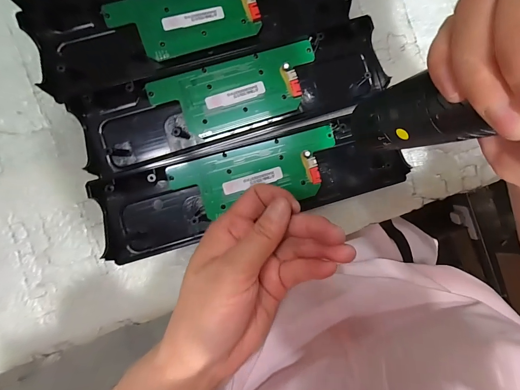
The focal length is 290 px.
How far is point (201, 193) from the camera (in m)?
0.230
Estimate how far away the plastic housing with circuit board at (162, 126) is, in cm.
23.9
